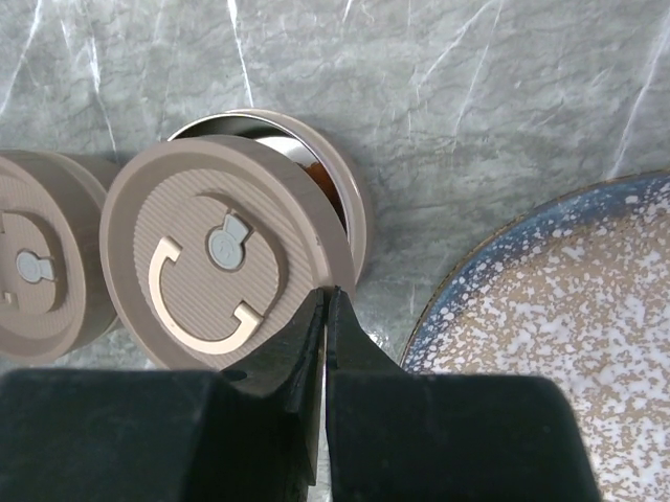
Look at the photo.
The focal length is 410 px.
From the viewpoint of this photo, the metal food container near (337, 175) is 19.3 centimetres away.
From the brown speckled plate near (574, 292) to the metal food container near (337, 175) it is 12.9 centimetres.
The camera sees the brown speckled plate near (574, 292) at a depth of 20.1 centimetres.
